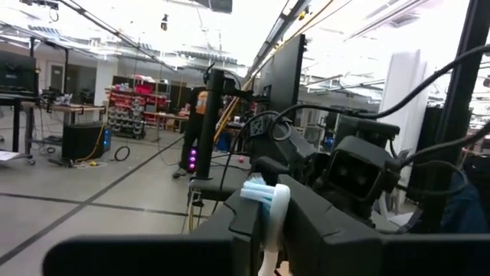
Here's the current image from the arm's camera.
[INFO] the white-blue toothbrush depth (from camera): 8.3 cm
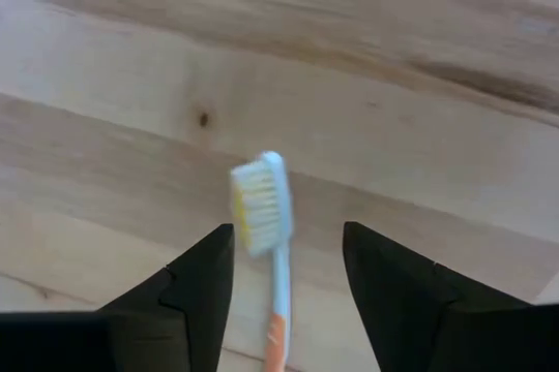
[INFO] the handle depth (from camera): 13.4 cm
